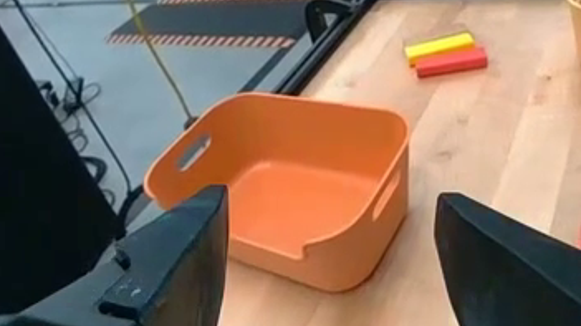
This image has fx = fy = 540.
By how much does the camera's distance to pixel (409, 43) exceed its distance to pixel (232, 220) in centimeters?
My estimate is 15.3 centimeters.
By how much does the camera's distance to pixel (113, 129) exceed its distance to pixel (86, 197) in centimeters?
My estimate is 75.7 centimeters.
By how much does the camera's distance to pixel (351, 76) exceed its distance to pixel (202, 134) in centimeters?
My estimate is 13.7 centimeters.
